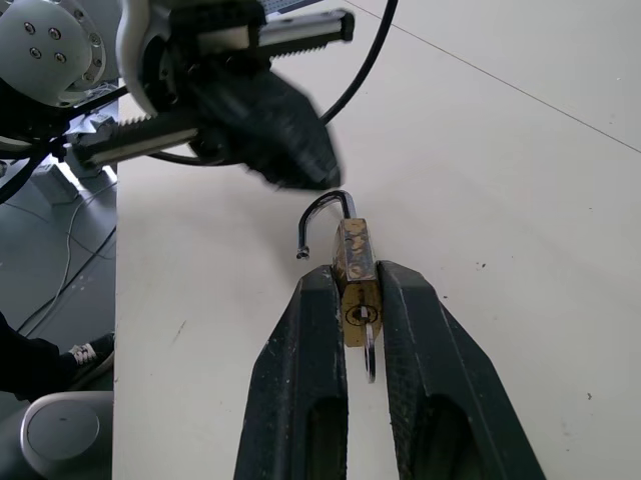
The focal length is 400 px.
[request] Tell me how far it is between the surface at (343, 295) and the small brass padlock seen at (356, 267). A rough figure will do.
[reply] around 7mm
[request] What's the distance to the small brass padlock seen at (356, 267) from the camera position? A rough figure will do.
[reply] around 95mm
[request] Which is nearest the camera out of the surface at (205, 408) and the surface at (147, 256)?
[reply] the surface at (205, 408)
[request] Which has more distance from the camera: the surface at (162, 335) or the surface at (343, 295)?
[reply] the surface at (162, 335)
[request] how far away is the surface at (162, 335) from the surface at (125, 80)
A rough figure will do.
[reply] around 159mm
